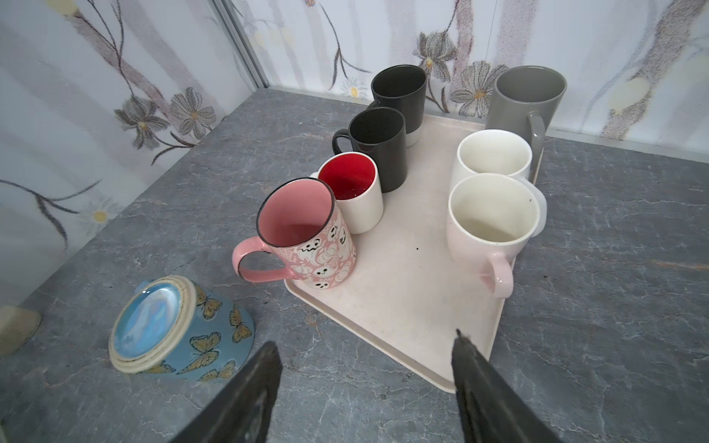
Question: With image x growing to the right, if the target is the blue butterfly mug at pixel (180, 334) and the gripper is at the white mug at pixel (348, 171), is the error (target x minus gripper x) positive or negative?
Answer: Negative

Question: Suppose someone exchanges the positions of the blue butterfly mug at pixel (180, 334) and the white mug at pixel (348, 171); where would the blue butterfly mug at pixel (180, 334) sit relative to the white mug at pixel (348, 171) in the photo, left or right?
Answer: Right

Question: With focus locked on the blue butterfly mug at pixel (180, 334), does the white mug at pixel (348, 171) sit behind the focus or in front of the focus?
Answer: Behind the focus

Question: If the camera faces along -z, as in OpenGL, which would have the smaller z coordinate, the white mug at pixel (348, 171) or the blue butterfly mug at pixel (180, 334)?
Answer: The white mug

